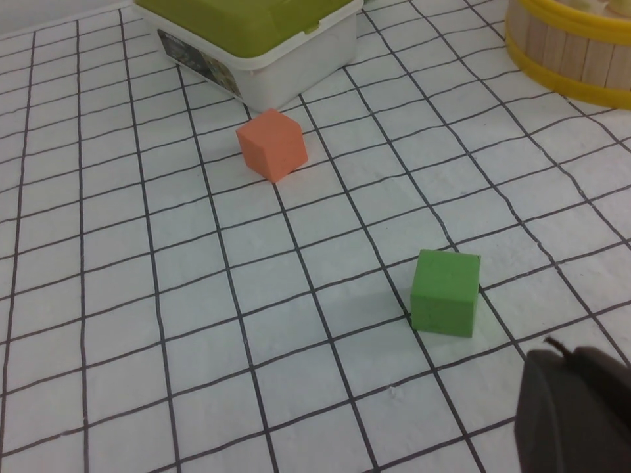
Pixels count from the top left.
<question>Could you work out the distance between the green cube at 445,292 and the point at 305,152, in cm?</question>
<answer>18.7</answer>
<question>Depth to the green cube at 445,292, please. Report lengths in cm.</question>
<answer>31.9</answer>
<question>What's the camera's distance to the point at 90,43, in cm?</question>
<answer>65.5</answer>
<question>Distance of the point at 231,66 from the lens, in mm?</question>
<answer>485</answer>
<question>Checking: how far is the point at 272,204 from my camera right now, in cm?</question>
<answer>43.8</answer>
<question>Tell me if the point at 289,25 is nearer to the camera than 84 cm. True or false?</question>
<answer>true</answer>
